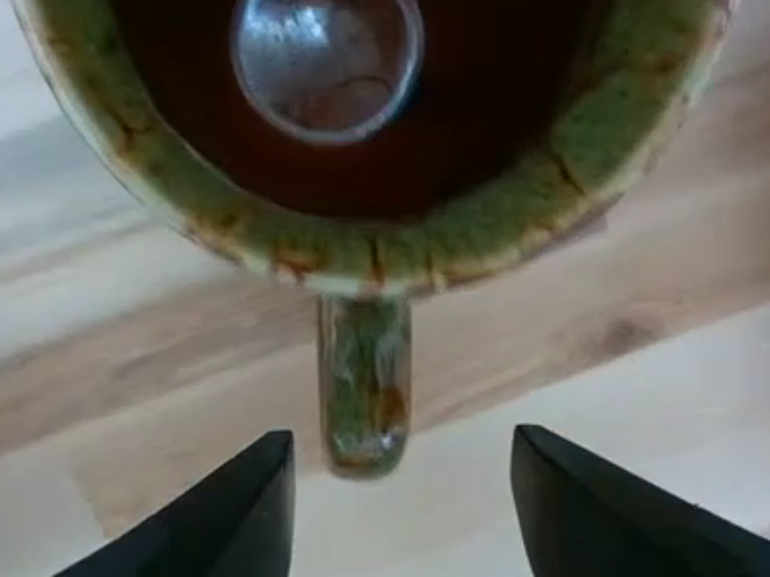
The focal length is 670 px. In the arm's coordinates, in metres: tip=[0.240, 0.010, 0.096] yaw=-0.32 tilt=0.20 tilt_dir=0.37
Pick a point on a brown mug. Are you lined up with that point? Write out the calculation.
Brown mug: at (366, 387)
Where the gripper would land: (383, 431)
Error right in the image ≈ -0.004 m
Error up in the image ≈ 0.008 m
Image right, in the arm's axes = (cos(yaw), sin(yaw)) = (cos(-0.32), sin(-0.32)) = (0.949, -0.315)
Image up, in the arm's axes = (-sin(yaw), cos(yaw)) = (0.315, 0.949)
Move = error right × image right + error up × image up = -0.004 × (0.949, -0.315) + 0.008 × (0.315, 0.949) = (-0.001, 0.009) m
Goal = tip + move = (0.240, 0.010) + (-0.001, 0.009) = (0.239, 0.019) m
Distance to move = √((-0.001)² + 0.009²) = 0.009 m
Lined up (within 0.02 m)? 0.009 < 0.02, so yes
